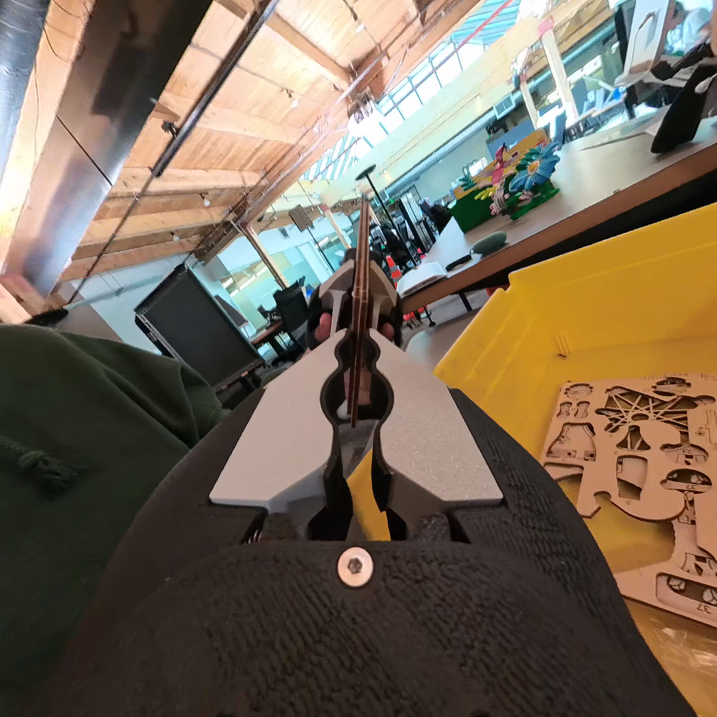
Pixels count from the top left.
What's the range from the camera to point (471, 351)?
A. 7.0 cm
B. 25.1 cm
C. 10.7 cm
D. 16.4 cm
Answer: B
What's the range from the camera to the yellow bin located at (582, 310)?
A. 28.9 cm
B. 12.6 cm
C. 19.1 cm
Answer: A
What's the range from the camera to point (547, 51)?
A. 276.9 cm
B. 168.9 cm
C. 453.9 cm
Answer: C
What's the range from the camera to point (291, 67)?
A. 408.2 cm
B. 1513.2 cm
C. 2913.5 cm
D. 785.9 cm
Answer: A
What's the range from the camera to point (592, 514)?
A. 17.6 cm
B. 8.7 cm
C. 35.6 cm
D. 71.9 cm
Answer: A
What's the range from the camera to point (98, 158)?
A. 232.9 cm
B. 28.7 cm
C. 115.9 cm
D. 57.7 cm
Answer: A
